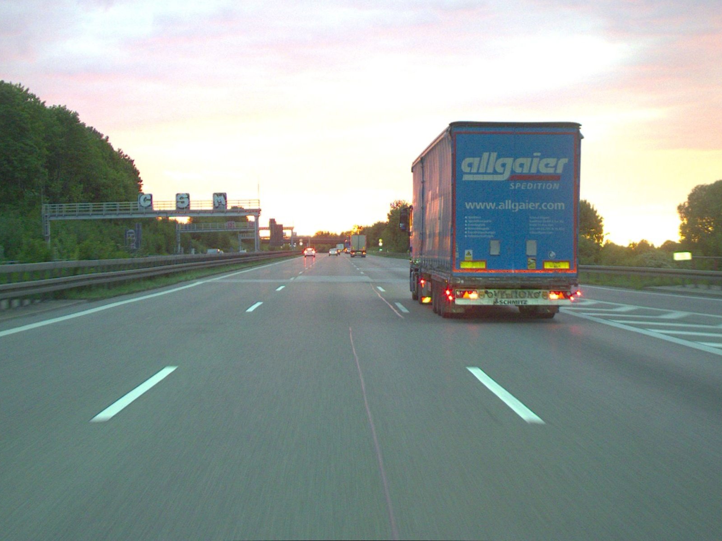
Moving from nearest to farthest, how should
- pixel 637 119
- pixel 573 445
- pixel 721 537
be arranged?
pixel 721 537 < pixel 573 445 < pixel 637 119

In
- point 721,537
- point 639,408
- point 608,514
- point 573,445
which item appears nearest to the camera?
point 721,537

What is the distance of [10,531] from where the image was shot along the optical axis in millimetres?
8201

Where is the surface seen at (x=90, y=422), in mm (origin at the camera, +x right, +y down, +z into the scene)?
(-2327, 1300, 13302)

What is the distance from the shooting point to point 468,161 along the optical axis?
2938 centimetres

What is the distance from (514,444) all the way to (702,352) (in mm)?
11003

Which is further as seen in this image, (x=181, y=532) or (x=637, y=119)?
(x=637, y=119)

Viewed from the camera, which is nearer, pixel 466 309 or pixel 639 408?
pixel 639 408

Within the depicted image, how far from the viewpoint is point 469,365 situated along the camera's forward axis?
1949 cm

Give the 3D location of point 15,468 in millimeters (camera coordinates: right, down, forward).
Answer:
(-2350, 1334, 10487)

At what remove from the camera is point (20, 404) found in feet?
48.0

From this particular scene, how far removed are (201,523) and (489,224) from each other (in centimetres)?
2157

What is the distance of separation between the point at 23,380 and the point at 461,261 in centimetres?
1557

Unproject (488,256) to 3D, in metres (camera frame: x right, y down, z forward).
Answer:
(2.45, -0.27, 29.63)

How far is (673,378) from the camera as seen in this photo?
17.6 metres

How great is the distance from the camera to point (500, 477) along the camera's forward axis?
10.2 metres

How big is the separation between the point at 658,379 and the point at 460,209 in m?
14.6

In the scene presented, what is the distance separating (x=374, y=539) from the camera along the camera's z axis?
8.00 metres

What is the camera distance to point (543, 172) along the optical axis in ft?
97.3

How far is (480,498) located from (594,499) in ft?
2.24

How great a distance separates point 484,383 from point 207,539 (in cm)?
942

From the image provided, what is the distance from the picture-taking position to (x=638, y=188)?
29566mm

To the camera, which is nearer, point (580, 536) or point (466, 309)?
point (580, 536)
